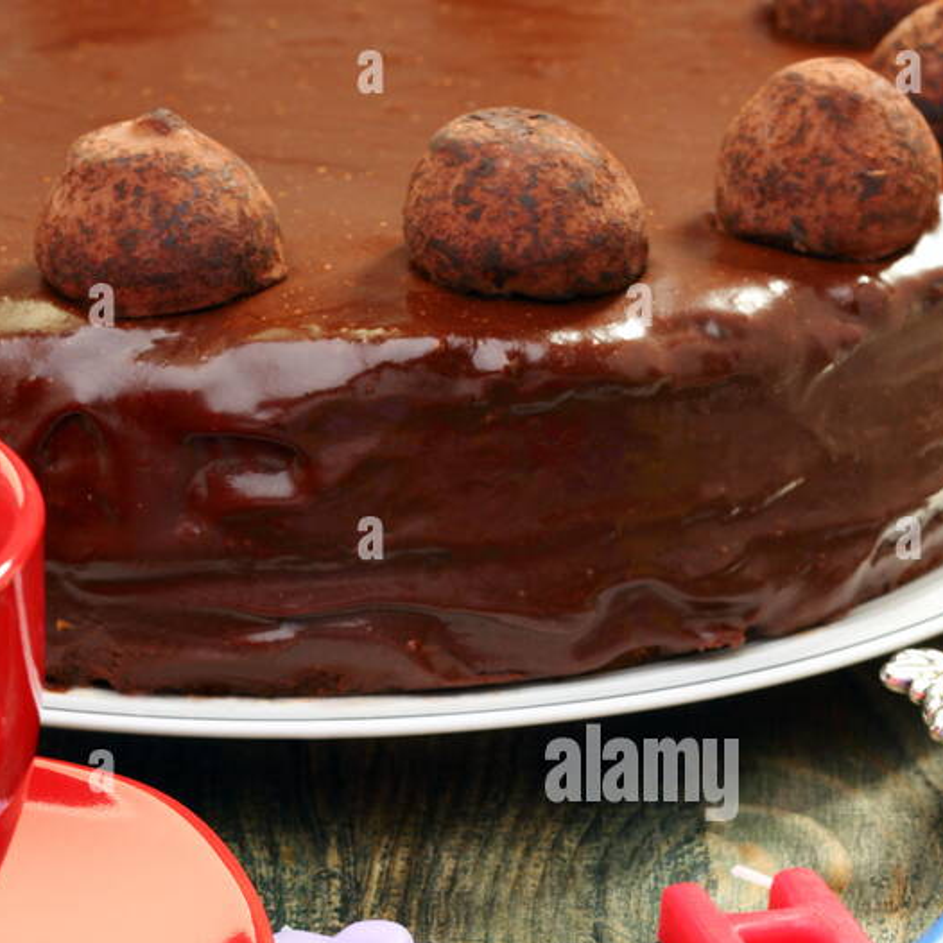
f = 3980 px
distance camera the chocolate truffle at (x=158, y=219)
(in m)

0.473 metres

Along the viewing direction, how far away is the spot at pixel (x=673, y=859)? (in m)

0.491 metres

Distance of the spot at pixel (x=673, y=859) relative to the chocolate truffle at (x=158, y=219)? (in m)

0.099 metres

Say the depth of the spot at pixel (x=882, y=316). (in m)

0.498 metres

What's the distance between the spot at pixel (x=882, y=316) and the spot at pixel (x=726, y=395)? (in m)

0.025 metres

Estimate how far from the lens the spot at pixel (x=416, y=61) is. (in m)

0.570 metres

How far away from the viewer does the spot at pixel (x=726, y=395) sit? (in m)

0.487 metres

